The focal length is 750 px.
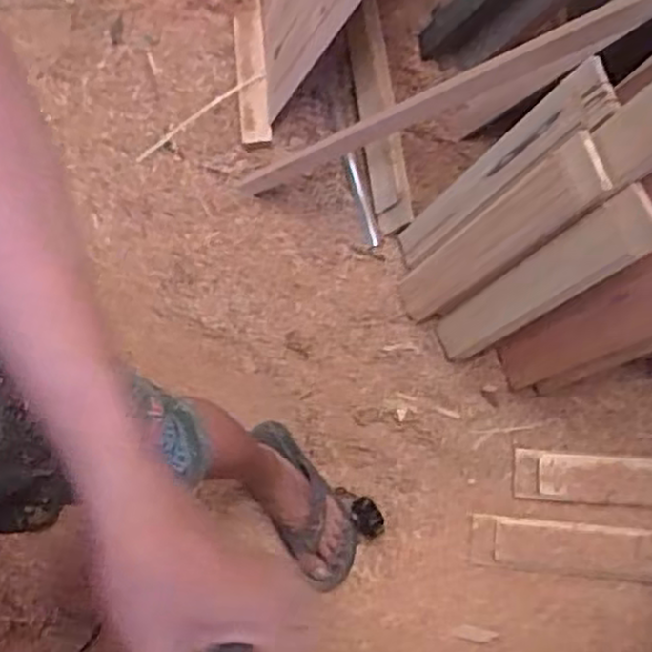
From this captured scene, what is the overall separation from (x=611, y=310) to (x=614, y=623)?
544 millimetres

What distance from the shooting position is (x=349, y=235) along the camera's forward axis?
1371 millimetres

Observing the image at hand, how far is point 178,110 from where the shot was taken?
147.7 centimetres

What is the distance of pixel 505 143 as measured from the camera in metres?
1.082

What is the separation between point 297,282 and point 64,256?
3.376 ft

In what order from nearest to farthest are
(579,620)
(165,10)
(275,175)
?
(579,620), (275,175), (165,10)

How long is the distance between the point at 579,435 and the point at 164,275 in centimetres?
77.3

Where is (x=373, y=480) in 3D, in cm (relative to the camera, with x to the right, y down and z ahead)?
(8.1, 26.4, 129.0)

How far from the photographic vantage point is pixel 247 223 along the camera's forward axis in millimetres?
1380

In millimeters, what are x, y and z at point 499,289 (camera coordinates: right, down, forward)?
(256, -54, 1112)

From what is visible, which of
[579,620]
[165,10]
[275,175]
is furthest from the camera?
[165,10]

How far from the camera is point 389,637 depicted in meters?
1.225

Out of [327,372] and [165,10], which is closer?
[327,372]

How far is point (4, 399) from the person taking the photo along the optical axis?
501mm

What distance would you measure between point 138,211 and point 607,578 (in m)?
1.029

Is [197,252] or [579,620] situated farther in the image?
[197,252]

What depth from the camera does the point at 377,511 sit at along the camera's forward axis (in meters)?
1.253

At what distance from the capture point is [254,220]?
4.538ft

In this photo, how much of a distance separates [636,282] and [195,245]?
76.0 centimetres

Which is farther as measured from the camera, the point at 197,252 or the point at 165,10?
the point at 165,10

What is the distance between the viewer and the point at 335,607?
1.246 meters

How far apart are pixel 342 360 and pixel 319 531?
0.953 feet

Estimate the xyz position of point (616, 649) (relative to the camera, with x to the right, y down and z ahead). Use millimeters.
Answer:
(460, 513, 1200)
